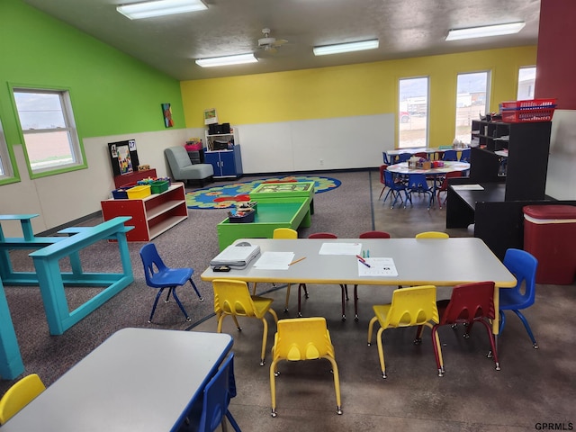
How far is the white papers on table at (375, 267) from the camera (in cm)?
272.7
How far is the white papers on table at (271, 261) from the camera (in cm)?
300.6
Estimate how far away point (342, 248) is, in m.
3.169
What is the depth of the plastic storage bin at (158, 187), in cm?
650.0
